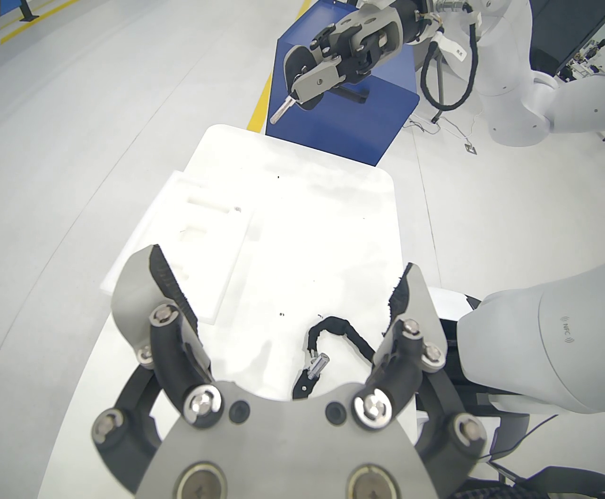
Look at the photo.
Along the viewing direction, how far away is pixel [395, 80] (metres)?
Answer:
around 0.595 metres
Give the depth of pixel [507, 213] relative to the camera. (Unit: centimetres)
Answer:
around 184.8 centimetres
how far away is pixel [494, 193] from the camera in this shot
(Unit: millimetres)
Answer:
around 1940 millimetres
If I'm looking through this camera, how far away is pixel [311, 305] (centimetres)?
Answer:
around 47.8 centimetres
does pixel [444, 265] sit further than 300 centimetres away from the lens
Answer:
no
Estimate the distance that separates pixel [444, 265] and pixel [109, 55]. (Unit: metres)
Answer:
around 3.058 metres
